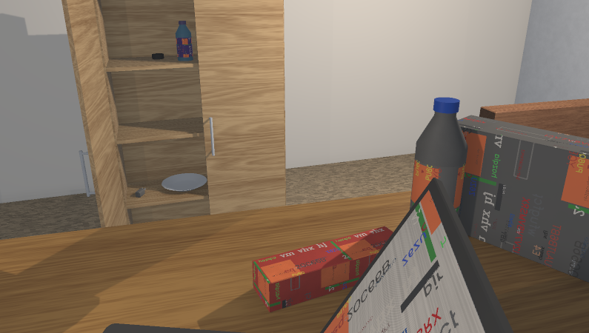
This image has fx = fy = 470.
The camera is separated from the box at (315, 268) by 49.9 cm.
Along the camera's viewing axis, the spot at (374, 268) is 38.8 cm out.
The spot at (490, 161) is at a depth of 58.4 cm.
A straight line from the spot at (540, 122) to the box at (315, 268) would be 175.1 cm long.
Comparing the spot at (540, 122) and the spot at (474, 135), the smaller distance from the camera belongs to the spot at (474, 135).
